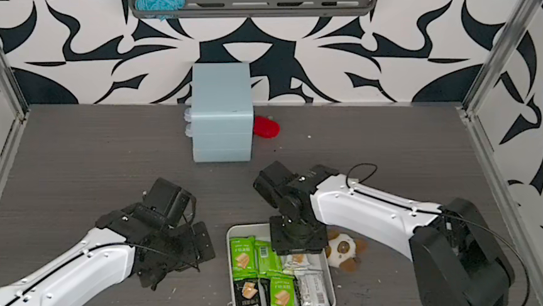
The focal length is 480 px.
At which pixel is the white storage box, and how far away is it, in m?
(235, 230), 0.951 m
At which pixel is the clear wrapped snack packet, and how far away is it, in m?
(312, 284), 0.890 m
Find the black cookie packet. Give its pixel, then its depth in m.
(252, 296), 0.876 m
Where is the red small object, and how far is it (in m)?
(268, 129), 1.170 m
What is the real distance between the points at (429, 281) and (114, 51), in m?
0.866
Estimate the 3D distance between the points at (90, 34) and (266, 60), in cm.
41.8
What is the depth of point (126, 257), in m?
0.586
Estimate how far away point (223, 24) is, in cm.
109.1
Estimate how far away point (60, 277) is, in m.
0.509
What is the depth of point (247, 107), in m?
0.999
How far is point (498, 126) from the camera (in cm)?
117.4
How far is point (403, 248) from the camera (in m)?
0.563
